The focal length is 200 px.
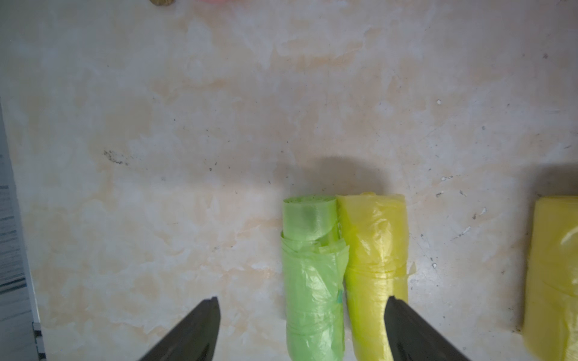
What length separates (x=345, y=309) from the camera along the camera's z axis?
0.654ft

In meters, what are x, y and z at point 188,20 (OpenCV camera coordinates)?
(-0.096, -0.143, 0.180)

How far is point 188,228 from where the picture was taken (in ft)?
0.673

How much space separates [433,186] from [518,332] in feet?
0.538

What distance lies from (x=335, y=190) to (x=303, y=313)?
101 mm

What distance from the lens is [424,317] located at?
0.202m

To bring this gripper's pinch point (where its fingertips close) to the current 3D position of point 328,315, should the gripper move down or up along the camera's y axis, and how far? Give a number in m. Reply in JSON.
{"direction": "down", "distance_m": 0.040}

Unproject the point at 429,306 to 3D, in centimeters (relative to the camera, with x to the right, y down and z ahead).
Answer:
(13.1, 10.6, 20.0)

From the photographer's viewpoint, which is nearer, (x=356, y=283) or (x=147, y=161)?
(x=356, y=283)

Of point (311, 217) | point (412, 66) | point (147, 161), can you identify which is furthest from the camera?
point (147, 161)

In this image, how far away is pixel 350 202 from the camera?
15.4 cm

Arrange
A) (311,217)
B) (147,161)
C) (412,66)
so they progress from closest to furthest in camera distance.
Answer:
1. (311,217)
2. (412,66)
3. (147,161)

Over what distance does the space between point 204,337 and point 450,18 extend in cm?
26.7

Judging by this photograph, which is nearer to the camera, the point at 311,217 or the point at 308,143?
the point at 311,217

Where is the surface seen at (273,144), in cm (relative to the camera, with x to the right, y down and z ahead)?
(-2.2, -4.1, 19.0)

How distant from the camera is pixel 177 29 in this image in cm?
18.2

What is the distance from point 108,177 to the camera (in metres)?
0.203

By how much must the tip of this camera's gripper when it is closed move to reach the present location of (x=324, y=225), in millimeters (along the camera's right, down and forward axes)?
(22, -26, 59)

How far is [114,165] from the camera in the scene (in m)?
0.201

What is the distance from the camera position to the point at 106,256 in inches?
8.42

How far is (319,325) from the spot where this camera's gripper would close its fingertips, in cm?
8.1

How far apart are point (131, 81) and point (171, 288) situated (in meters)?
0.195

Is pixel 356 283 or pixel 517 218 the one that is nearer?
pixel 356 283

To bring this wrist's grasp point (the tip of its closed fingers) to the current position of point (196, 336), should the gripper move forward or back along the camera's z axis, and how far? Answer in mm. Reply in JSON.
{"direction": "back", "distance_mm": 22}

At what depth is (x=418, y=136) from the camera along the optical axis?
0.182 metres

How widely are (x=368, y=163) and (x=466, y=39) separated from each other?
4.88 inches

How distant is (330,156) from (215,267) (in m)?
0.156
